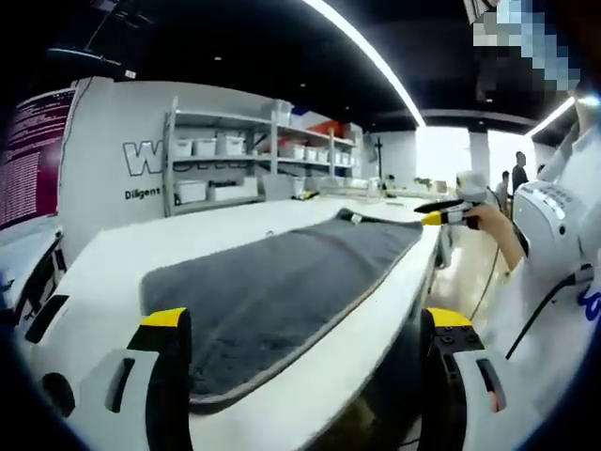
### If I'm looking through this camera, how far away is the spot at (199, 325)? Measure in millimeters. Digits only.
184

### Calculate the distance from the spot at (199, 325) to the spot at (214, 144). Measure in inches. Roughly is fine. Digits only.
101

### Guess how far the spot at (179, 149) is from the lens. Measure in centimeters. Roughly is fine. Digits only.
191

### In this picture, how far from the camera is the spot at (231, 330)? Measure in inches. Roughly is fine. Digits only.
7

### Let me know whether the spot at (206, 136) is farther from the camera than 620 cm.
no

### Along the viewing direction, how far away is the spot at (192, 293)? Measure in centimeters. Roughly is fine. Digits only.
25

